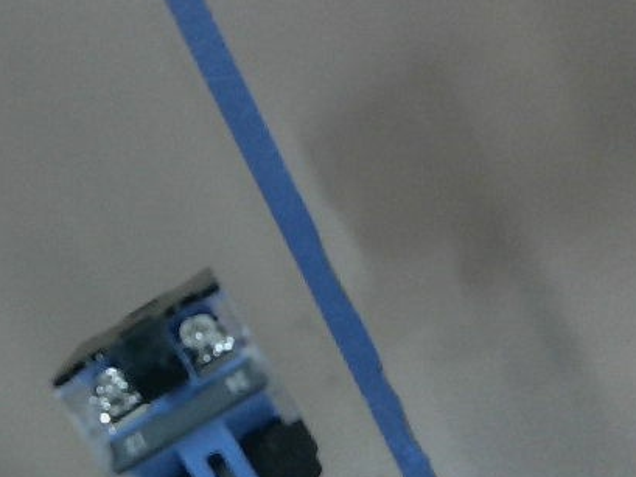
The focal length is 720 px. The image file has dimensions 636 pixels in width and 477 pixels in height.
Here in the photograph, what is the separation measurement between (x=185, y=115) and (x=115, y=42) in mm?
27

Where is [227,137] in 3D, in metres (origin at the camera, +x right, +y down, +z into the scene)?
(-0.025, -0.028, 0.199)

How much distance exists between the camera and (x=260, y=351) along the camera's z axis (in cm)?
21.2

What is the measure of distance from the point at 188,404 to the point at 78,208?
11.6 cm

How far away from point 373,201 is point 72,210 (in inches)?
3.58

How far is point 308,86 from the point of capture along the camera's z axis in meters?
0.19

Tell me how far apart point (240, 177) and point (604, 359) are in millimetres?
109

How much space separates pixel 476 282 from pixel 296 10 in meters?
0.09

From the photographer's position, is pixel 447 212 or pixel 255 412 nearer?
pixel 255 412

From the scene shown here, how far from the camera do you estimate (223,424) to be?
117mm

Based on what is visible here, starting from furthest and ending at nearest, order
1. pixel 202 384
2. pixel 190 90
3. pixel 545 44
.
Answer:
pixel 190 90 > pixel 545 44 > pixel 202 384

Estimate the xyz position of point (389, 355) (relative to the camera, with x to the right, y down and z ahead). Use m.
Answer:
(0.020, 0.033, 0.205)

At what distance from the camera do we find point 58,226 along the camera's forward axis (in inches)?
8.49

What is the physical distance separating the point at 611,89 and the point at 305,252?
8.6cm

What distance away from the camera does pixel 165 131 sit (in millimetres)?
201

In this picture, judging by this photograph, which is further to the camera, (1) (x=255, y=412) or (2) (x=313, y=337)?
(2) (x=313, y=337)

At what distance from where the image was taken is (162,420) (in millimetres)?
114

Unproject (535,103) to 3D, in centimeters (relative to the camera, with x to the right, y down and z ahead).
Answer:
(5.3, -3.3, 18.1)

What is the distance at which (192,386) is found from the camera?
4.57 inches

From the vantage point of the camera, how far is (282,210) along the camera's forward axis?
0.20 m

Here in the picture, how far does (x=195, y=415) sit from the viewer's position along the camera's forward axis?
116 mm

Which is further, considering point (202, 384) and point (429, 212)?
point (429, 212)

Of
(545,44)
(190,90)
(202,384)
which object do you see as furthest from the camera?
(190,90)
